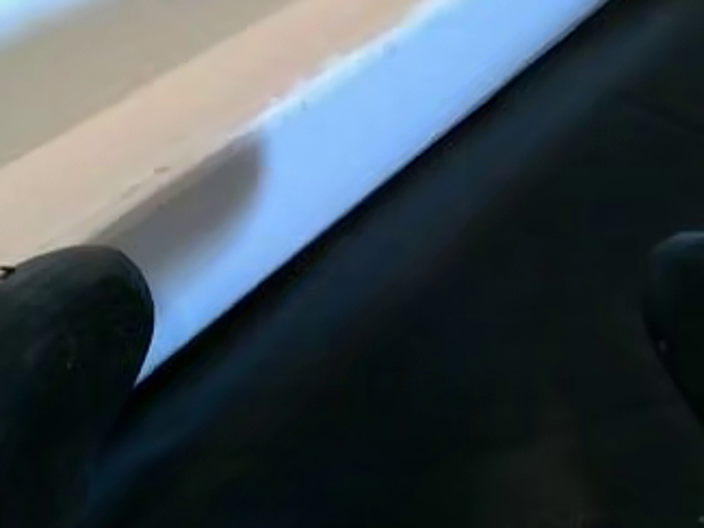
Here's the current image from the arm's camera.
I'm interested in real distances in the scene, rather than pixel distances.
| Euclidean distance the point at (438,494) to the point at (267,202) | 5.2 cm |
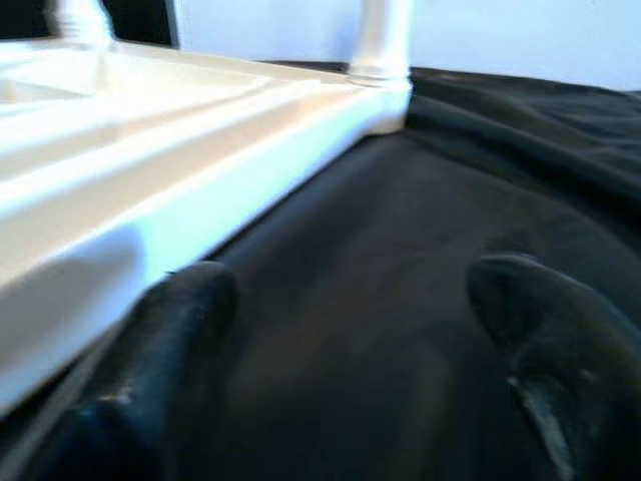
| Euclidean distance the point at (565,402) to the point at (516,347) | 1.4 cm |
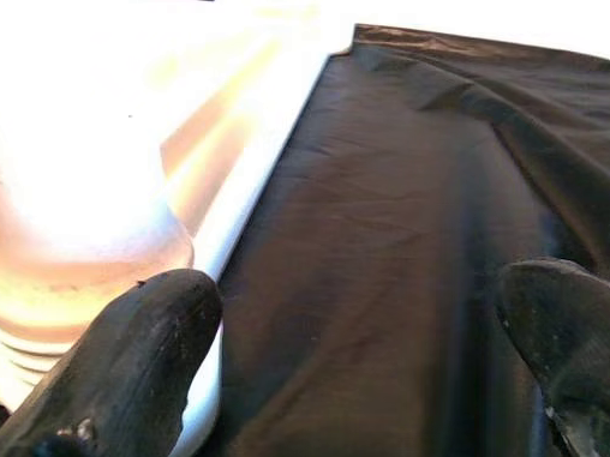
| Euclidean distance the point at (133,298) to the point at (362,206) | 18.9 cm |
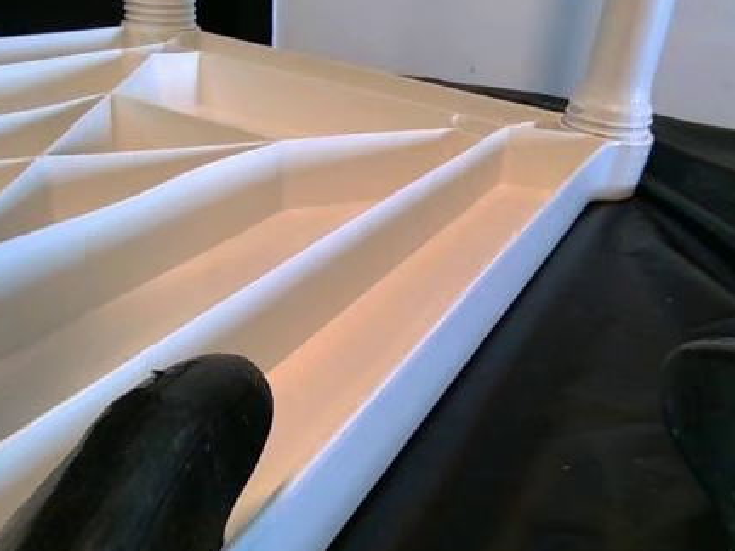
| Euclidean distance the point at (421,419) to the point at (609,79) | 25.3 cm |
